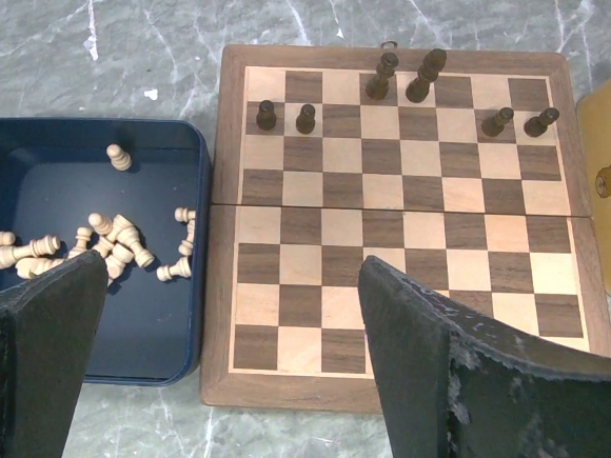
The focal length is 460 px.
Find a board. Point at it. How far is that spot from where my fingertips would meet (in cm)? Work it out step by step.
Where the fingertips would meet: at (230, 261), depth ≈ 14.9 cm
Board: at (407, 190), depth ≈ 34.9 cm
Forward = object depth − fingertip depth = 34.9 − 14.9 = 20.0 cm
Right of the fingertips ≈ 12.7 cm
Down from the fingertips ≈ -3.1 cm
Total distance = √(forward² + right² + down²) = √(20.0² + 12.7² + (-3.1)²) = 23.9 cm
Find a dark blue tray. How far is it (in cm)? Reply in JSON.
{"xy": [35, 178], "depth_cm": 38.4}
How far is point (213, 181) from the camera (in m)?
0.355
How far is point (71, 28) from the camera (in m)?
0.427
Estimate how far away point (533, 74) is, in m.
0.374
